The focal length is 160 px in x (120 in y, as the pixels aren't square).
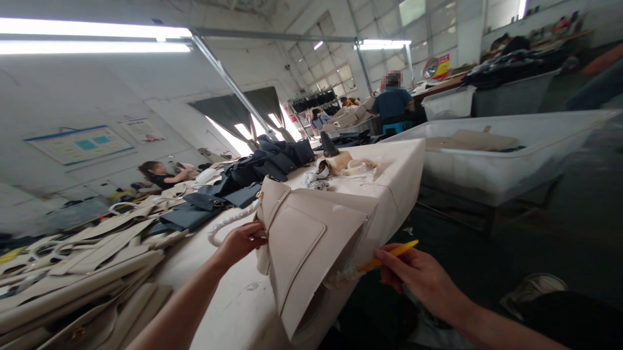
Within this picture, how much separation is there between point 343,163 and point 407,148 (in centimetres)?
30.2

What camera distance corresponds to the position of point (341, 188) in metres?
0.572

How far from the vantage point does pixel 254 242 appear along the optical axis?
320 millimetres

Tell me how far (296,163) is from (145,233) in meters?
0.984

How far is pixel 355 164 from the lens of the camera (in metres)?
0.623

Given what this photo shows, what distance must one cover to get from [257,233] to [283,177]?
631mm

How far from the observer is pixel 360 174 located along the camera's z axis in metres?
0.609

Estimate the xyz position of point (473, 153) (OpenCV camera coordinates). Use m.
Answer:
(0.642, -0.124, 0.628)

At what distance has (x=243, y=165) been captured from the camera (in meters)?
0.948

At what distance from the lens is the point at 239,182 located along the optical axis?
39.35 inches

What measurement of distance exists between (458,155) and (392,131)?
7.586ft

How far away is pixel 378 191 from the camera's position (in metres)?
0.476

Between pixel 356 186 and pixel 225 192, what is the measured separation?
81.8 cm

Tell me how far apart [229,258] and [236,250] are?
1.8cm

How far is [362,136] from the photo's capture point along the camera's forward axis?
1370 millimetres

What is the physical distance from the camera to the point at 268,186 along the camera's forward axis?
35.7cm

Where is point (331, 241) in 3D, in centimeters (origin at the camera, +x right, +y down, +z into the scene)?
(2.3, 12.3, 21.9)

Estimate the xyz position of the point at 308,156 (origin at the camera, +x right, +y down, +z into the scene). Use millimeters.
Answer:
(-39, -174, 1024)
